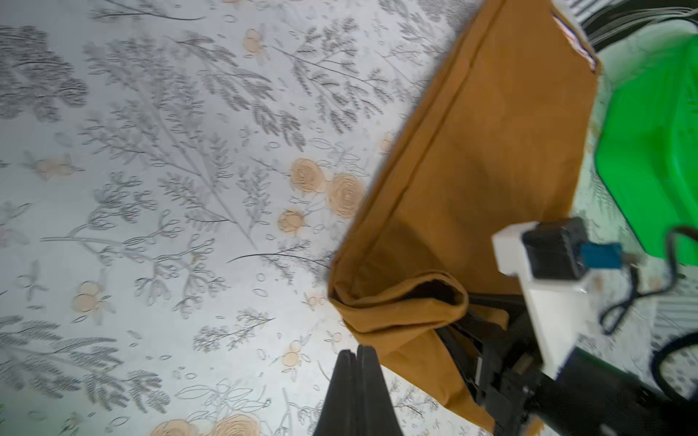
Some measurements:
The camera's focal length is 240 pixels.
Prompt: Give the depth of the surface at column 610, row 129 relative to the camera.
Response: 0.433m

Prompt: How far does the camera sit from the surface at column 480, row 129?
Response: 0.291m

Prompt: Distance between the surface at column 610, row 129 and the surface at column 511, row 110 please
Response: 0.282m

